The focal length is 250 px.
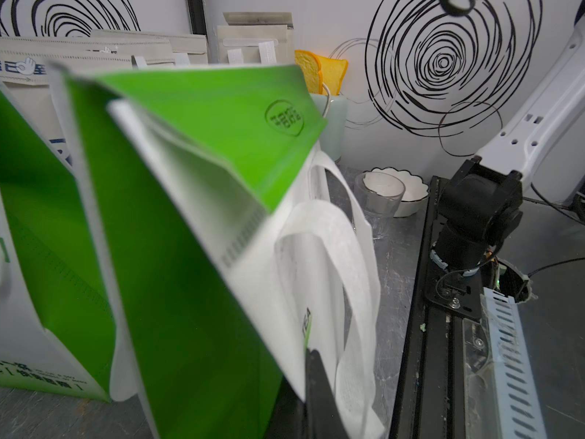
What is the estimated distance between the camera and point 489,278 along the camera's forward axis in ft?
1.203

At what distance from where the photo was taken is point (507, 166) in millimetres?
283

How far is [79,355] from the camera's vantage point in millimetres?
202

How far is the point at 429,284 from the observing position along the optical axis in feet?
1.138

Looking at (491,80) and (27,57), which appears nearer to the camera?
(27,57)

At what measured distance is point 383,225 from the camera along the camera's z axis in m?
0.426

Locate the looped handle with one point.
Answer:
[353,258]

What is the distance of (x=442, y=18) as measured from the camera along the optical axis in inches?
19.07

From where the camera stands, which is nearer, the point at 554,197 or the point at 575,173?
the point at 575,173

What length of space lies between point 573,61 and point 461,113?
291 millimetres

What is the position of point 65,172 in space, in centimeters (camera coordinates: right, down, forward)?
(-15.9, -3.1, 17.9)

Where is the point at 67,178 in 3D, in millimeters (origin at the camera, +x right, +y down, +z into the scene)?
(-161, -28, 183)

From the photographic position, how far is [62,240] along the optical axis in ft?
0.663

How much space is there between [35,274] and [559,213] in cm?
82.2

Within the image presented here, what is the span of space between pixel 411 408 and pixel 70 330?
12.23 inches

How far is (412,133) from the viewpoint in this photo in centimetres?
60.6

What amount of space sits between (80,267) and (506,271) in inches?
21.59

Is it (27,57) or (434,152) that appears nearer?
(27,57)
